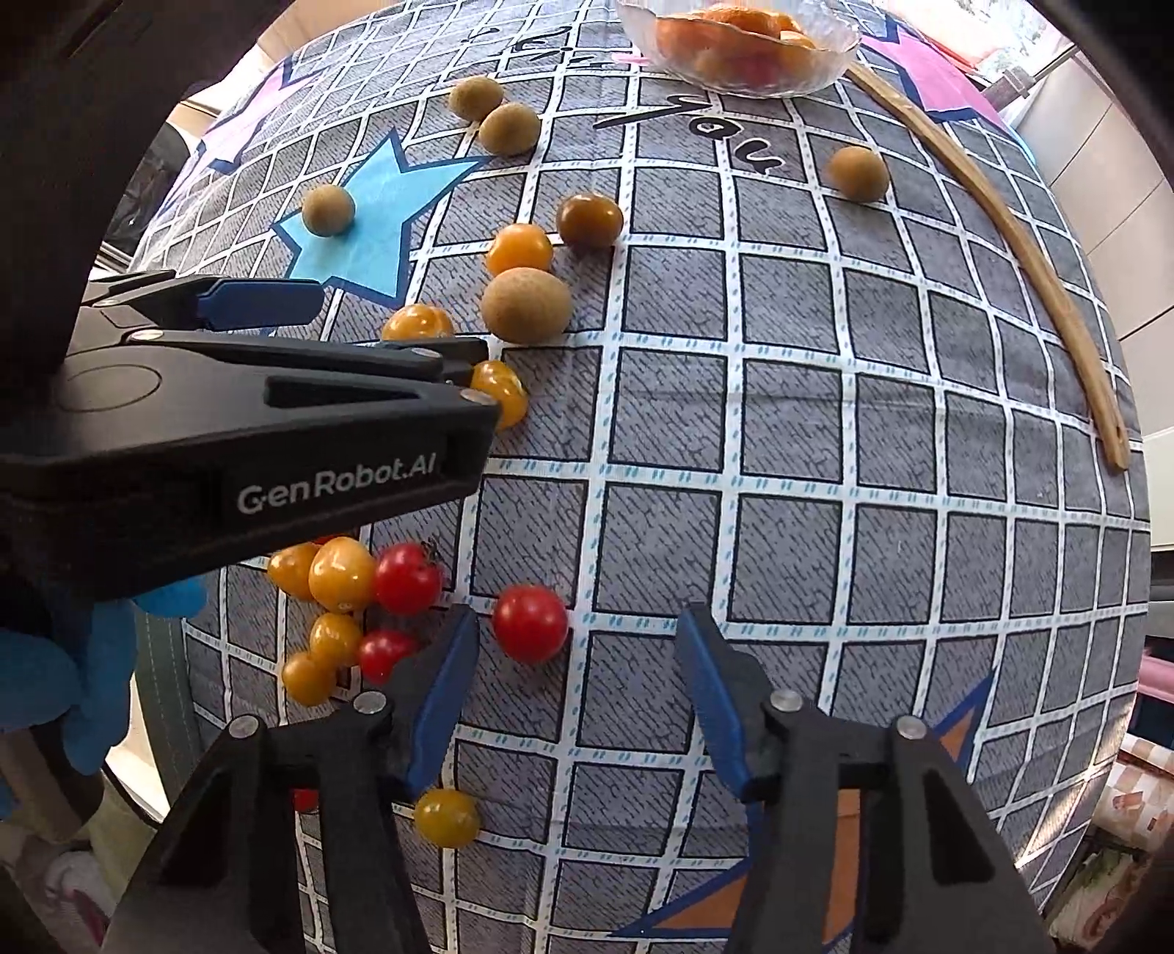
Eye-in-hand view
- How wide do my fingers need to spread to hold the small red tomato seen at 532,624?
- 2.1 centimeters
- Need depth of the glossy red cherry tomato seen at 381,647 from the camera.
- 12.3 centimeters
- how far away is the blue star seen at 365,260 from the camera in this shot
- 16.1 centimeters
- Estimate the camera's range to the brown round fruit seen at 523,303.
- 12.3 centimeters
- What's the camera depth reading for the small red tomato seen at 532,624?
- 11.6 centimeters
